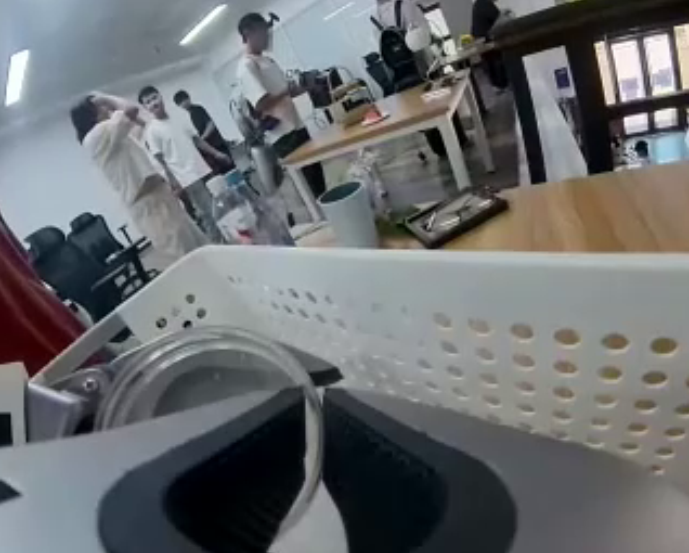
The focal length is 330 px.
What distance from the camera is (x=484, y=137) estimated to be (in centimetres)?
200.8

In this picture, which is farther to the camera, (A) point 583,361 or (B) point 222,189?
(B) point 222,189

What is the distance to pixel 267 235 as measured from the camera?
0.510 m

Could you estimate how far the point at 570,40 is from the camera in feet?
1.575

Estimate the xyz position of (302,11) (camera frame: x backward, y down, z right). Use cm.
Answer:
(-409.1, -409.1, -59.7)

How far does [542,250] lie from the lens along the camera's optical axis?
0.398m

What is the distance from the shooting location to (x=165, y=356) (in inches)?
5.59

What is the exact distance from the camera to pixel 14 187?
3.149 m

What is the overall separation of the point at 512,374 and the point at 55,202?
5.589 meters

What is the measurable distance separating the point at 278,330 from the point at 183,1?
21.085ft

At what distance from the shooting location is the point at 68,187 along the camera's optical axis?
147.95 inches

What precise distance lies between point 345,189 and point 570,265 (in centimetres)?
47.2

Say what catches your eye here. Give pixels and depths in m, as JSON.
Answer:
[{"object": "white perforated basket", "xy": [586, 352], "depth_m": 0.109}]

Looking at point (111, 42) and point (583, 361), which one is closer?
point (583, 361)

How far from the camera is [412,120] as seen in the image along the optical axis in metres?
1.290

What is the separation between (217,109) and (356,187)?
6540mm

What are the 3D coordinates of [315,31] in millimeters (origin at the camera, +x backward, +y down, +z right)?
(-4216, -3771, -399)

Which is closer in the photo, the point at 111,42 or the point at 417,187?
the point at 417,187
